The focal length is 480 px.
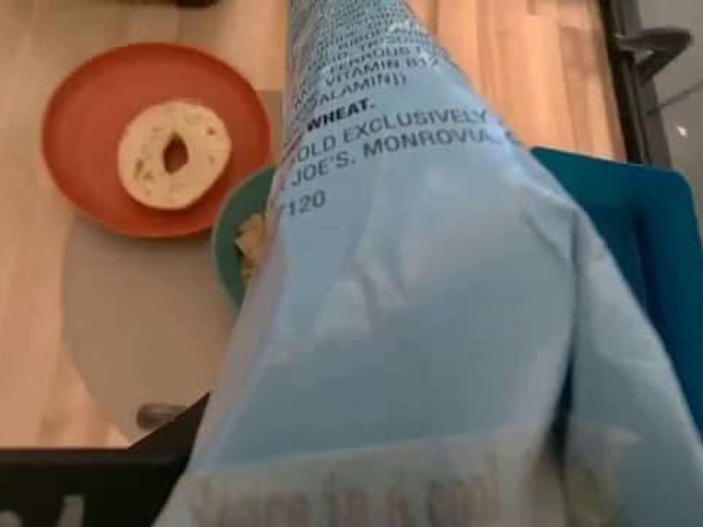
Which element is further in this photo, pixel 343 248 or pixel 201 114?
pixel 201 114

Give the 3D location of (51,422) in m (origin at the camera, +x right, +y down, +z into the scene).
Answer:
(-0.234, 0.124, 0.348)

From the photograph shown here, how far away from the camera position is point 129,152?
0.403 m

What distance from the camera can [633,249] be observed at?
1.810 ft

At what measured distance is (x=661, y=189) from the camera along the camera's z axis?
1.698 ft

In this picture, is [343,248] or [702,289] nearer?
[343,248]

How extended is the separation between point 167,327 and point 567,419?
0.384 meters

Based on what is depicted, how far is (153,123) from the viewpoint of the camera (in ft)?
1.359

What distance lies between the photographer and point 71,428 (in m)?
0.351

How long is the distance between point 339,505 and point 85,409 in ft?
1.254

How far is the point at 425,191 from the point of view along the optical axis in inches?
2.59

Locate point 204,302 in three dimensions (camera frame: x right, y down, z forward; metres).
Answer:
(-0.130, 0.034, 0.407)

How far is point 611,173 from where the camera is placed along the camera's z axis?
1.639 feet

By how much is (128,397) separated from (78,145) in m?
0.226

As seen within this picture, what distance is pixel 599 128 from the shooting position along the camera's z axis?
599mm

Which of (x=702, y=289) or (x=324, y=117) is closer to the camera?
(x=324, y=117)

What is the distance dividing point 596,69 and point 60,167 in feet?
2.074
